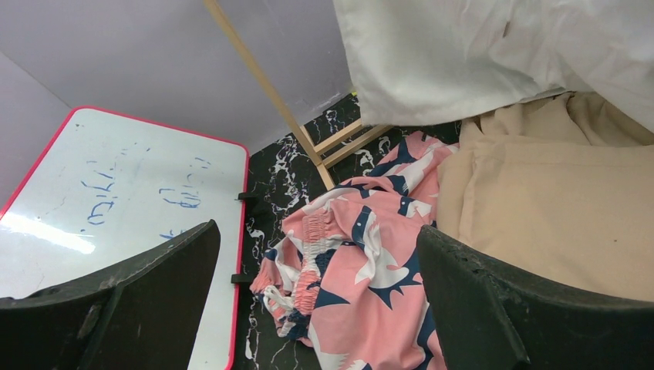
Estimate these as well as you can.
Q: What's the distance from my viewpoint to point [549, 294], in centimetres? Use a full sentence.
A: From the viewpoint of this photo, point [549, 294] is 6.9 centimetres away.
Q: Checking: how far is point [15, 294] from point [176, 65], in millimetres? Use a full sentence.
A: Going straight from point [15, 294] to point [176, 65] covers 438 millimetres.
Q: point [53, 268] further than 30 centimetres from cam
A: Yes
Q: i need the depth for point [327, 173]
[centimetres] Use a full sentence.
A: Point [327, 173] appears at a camera distance of 54.3 centimetres.
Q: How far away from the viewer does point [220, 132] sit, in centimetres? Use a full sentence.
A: The z-distance from the camera to point [220, 132] is 71.7 centimetres.
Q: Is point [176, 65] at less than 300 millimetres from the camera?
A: No
